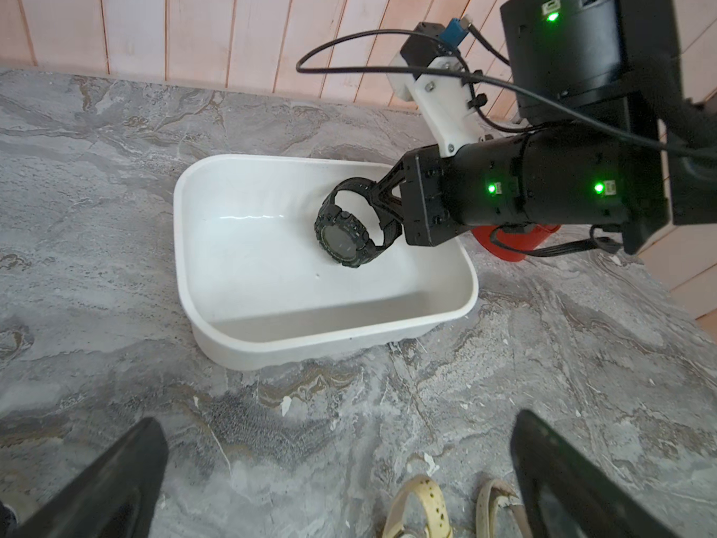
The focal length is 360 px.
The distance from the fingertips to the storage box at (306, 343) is 0.128 m.
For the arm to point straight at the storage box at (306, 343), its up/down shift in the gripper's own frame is 0.072 m down.
